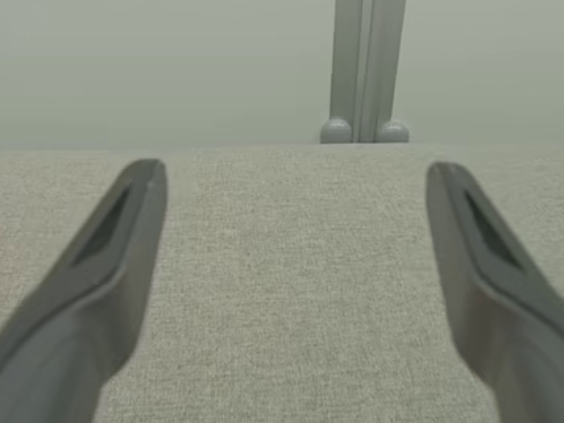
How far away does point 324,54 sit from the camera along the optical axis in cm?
75.6

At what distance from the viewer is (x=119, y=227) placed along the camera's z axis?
89 mm

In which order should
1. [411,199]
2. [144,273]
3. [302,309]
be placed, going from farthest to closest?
1. [411,199]
2. [302,309]
3. [144,273]

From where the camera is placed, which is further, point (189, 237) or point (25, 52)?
point (25, 52)

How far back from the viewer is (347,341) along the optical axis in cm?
30.4

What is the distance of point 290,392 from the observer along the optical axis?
0.28 m

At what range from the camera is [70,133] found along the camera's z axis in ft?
2.55

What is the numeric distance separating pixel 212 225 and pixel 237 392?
0.397 feet

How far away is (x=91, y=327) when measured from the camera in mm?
77

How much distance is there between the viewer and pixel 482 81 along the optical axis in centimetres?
78.1

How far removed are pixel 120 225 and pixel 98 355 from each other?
18 mm

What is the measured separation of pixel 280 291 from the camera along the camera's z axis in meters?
0.33

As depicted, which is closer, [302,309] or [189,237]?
[302,309]

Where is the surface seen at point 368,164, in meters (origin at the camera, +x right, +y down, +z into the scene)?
(0.062, -0.035, 0.460)

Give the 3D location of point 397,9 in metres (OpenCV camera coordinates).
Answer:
(0.134, -0.233, 0.723)

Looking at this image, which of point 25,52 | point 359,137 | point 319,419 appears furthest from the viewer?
point 359,137

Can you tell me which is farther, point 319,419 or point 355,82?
point 355,82

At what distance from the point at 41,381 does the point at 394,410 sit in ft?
0.74

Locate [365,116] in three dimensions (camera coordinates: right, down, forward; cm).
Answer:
(10.5, -12.0, 79.8)

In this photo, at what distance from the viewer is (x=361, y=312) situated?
1.049 ft

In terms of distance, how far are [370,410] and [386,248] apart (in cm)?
10.9

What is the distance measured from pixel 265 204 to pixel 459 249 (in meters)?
0.31

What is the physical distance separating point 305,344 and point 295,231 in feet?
0.29
